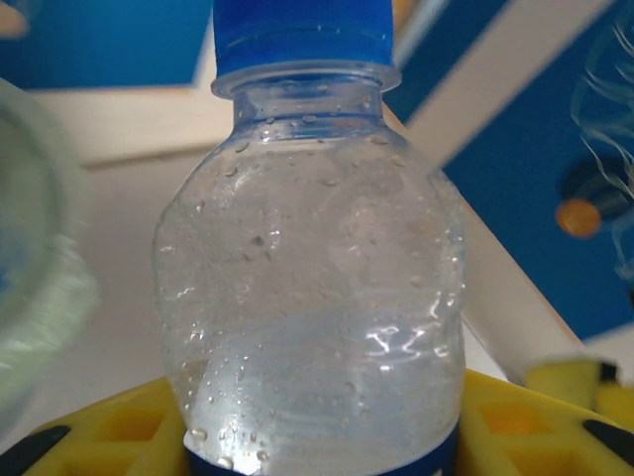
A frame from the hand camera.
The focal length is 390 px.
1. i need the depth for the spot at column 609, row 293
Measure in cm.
63.4 centimeters from the camera.
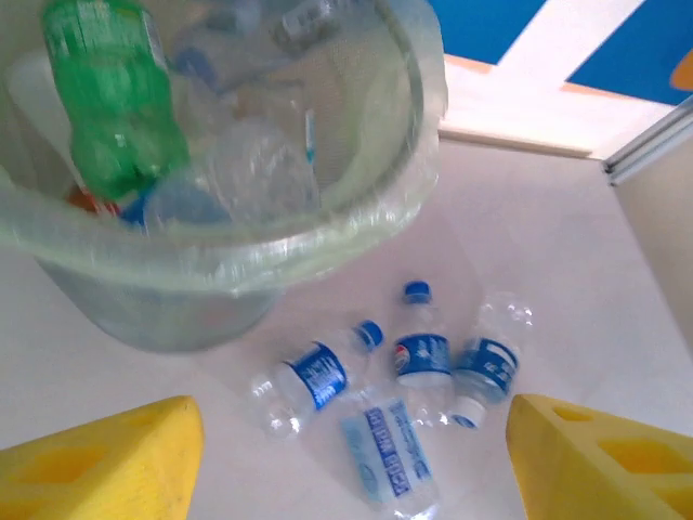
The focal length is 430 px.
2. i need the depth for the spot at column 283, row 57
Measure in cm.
29.9 centimeters from the camera.
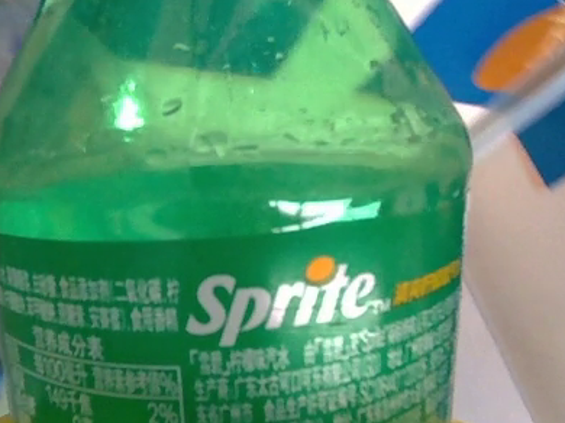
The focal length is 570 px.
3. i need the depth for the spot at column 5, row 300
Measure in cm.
6.0 centimeters from the camera.
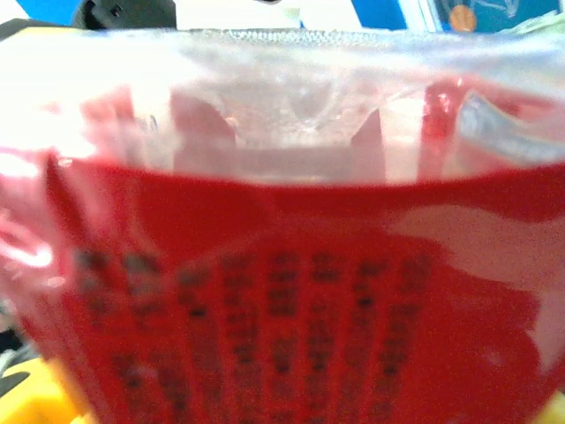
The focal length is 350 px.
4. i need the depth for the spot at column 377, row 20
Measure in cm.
72.0 centimeters from the camera.
